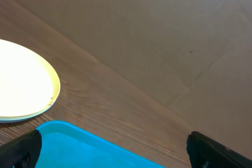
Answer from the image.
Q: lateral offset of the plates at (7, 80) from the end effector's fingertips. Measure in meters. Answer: Something like 0.197 m left.
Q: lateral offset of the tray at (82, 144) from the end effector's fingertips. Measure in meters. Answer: Something like 0.059 m left.
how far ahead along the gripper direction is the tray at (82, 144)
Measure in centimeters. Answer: Approximately 12.6 cm.
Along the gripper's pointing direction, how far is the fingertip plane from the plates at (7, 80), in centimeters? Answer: Approx. 17.9 cm.
